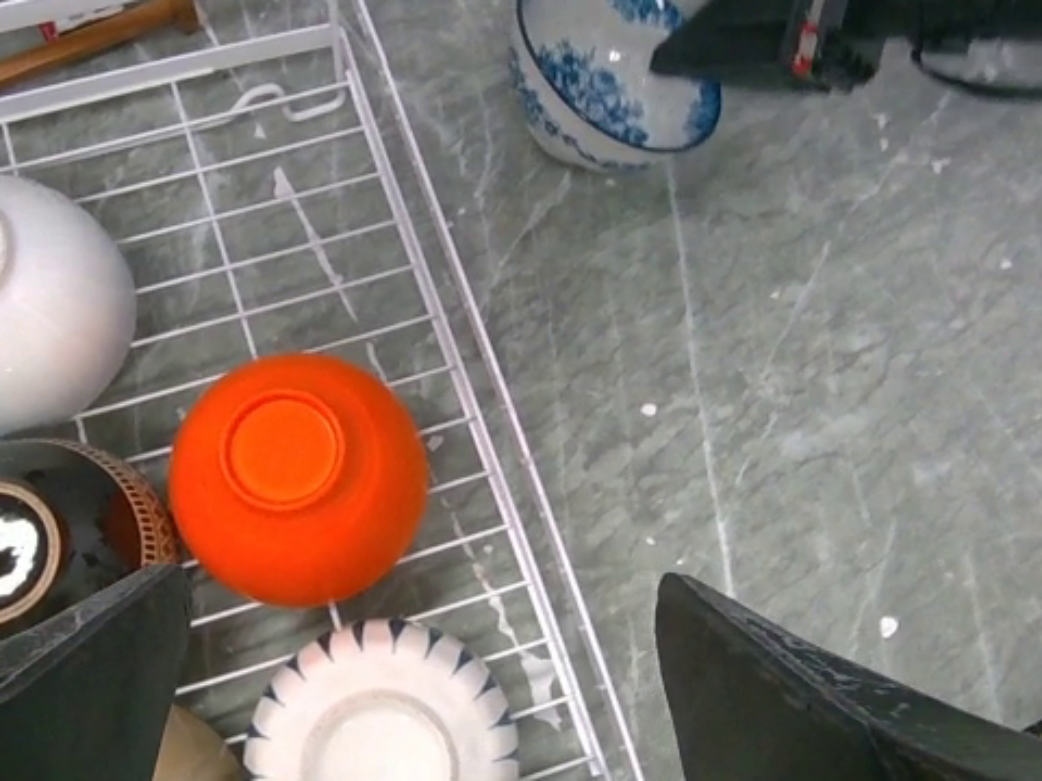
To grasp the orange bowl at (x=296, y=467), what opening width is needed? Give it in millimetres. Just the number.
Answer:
105
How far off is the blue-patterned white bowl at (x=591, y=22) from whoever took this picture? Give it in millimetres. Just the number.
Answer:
450
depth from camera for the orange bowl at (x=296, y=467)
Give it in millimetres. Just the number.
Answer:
323
